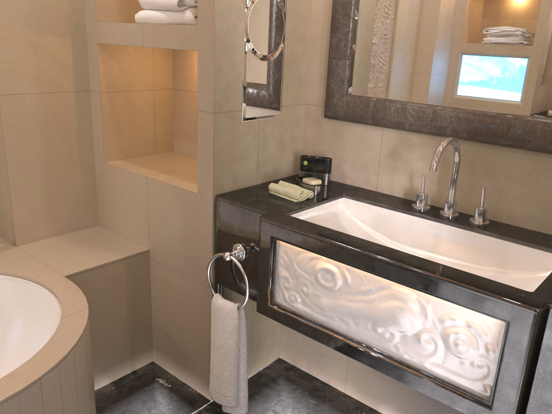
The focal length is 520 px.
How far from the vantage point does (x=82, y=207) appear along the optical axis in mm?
2293

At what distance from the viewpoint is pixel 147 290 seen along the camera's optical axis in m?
2.19

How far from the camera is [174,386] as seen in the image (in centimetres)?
215

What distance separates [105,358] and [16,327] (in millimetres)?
384

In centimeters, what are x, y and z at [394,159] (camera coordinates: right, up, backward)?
(43, 17, -188)

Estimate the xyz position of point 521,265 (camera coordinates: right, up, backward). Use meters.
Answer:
(0.71, -0.17, -1.53)

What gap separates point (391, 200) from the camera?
6.07 feet

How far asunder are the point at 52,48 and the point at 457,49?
4.90 feet

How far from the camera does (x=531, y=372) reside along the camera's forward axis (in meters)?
1.20

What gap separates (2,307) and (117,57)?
107cm

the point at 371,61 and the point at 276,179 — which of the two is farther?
the point at 276,179

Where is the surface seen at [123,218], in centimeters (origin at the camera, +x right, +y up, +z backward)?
(-65, -5, -223)

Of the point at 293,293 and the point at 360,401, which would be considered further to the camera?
the point at 360,401

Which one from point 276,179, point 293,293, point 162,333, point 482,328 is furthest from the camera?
point 162,333

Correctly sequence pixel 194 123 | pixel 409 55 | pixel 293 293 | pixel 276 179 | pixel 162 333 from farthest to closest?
pixel 194 123, pixel 162 333, pixel 276 179, pixel 409 55, pixel 293 293

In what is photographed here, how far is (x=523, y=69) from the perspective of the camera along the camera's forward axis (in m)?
1.53

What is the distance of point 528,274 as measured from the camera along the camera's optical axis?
4.95ft

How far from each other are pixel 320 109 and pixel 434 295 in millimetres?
989

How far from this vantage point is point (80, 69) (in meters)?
2.14

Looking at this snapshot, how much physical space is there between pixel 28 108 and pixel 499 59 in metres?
1.68

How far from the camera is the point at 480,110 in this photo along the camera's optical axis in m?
1.63

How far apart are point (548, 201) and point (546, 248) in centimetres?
17
